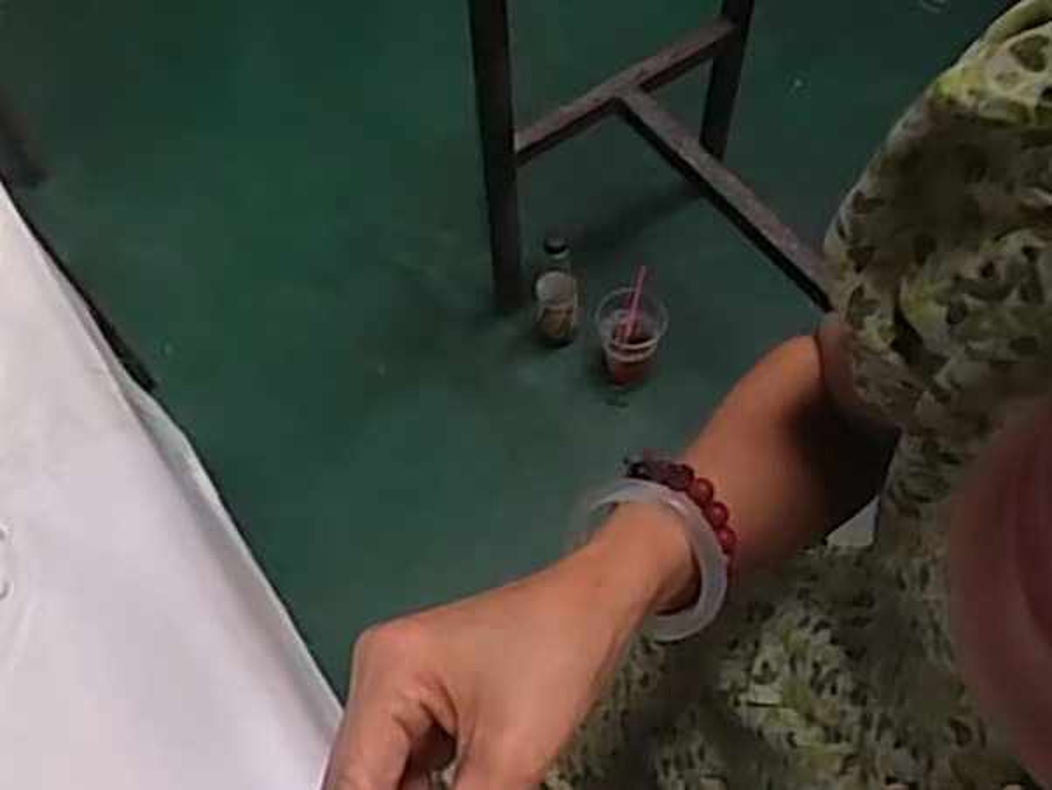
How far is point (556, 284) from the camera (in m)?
1.399
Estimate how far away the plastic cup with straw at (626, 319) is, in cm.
147.5
